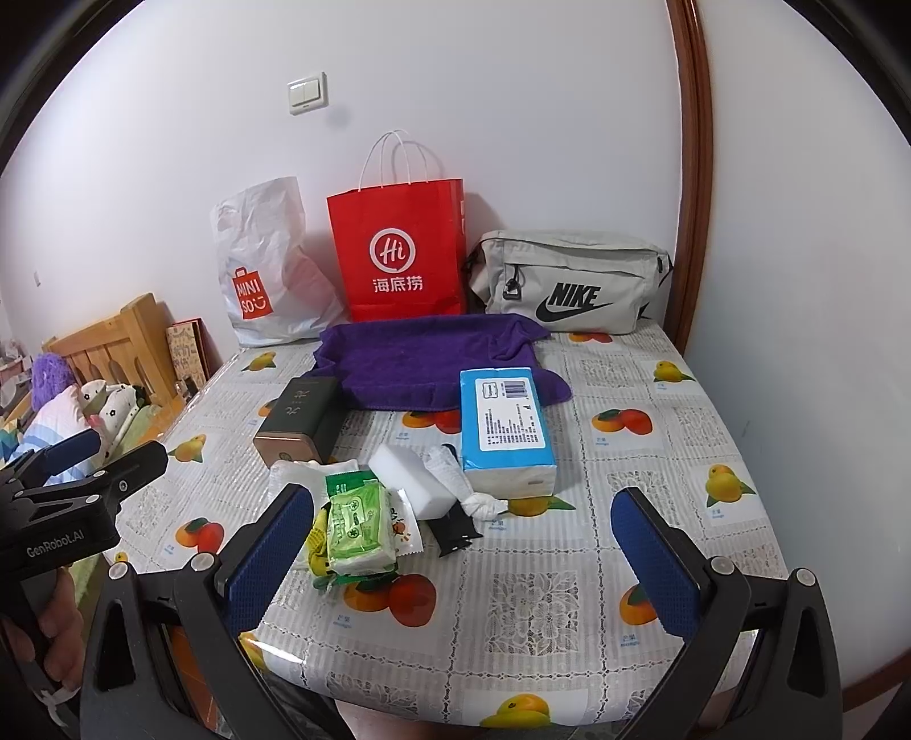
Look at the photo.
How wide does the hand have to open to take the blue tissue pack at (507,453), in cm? 8.6cm.
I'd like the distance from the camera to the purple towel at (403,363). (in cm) 55.9cm.
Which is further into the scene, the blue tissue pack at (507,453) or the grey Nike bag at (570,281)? The grey Nike bag.
